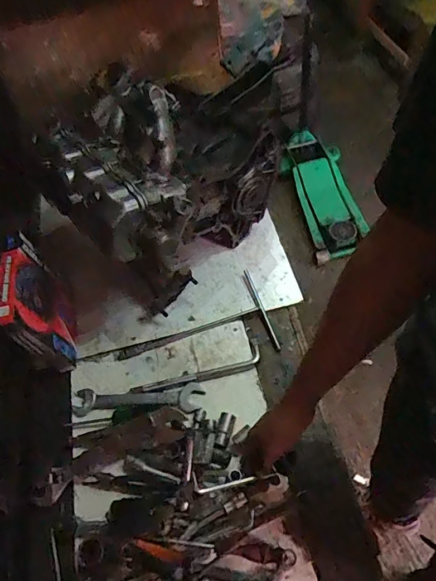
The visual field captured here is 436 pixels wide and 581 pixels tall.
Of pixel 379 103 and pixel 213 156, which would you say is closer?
pixel 213 156

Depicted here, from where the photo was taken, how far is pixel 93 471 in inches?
29.43

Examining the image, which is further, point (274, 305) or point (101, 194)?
point (274, 305)

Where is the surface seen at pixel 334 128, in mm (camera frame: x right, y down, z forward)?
(554, -772, 2061)

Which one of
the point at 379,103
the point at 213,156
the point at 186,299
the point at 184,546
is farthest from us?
the point at 379,103

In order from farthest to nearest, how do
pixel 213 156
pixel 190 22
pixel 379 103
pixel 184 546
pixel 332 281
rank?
pixel 379 103
pixel 332 281
pixel 190 22
pixel 213 156
pixel 184 546

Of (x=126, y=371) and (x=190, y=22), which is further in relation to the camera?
(x=190, y=22)

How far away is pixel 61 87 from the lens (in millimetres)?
1130

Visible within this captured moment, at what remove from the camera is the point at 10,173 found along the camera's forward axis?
2.920 ft

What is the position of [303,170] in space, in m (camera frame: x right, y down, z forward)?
(0.377, -0.527, 1.905)

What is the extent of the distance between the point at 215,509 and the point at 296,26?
183.3 centimetres

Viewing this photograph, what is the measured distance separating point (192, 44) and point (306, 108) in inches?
38.00

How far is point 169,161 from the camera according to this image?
2.484ft

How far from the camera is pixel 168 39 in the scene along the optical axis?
102.9 cm

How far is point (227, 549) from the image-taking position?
0.66m

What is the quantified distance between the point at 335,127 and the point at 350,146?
0.12 metres

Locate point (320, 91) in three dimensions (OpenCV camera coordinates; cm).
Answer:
(46.9, -90.6, 197.3)

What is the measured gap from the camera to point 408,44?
2168 millimetres

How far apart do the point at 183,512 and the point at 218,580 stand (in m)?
0.11

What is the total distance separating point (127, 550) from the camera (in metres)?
0.66

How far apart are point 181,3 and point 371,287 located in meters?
0.90

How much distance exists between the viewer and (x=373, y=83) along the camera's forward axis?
2168 millimetres

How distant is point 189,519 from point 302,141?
1.72 metres
